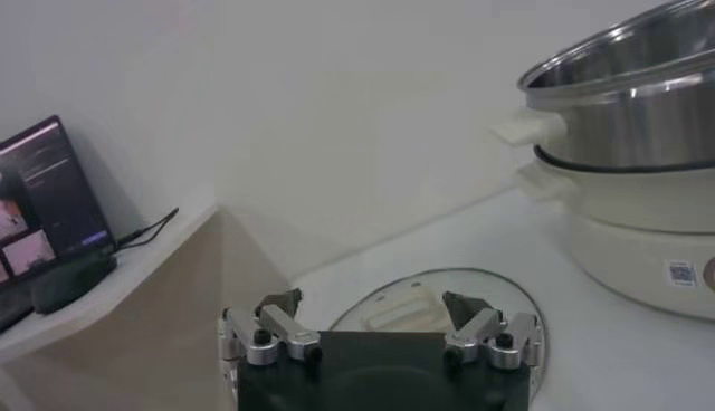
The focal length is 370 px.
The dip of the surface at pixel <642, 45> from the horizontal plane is 71°.
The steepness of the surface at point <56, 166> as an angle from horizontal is 77°.
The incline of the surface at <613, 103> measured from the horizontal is 90°.
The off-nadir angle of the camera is 71°.
